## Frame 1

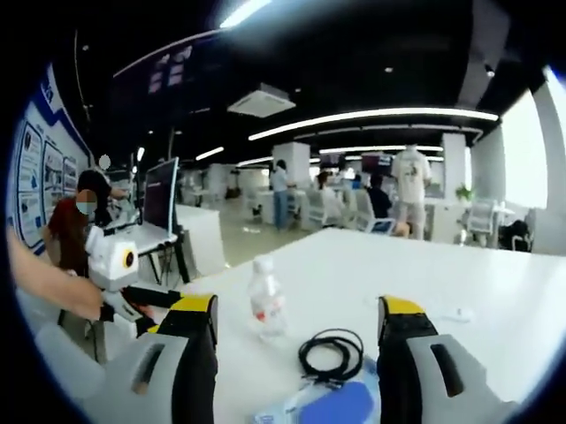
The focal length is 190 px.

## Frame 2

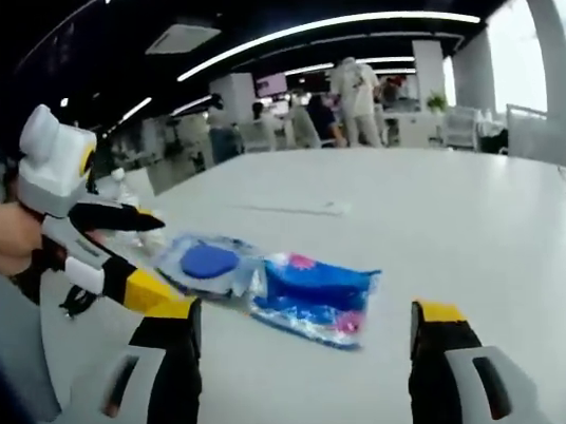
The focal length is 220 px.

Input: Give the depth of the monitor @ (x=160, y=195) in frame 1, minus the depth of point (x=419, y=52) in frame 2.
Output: -2.98 metres
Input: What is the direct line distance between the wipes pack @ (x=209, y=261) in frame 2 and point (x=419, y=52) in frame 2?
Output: 5.93 metres
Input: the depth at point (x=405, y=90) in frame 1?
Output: 2.28 metres
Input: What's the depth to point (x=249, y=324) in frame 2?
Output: 0.23 metres
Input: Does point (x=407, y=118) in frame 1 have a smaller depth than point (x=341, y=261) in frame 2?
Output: no
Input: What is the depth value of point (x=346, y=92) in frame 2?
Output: 2.21 metres
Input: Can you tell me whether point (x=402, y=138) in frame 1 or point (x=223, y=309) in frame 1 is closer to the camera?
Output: point (x=223, y=309) in frame 1
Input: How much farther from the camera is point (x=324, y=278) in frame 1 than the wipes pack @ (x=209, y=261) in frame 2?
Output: 0.22 metres
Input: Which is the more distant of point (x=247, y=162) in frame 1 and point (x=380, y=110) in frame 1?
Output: point (x=247, y=162) in frame 1
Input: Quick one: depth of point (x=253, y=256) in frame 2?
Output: 0.33 metres
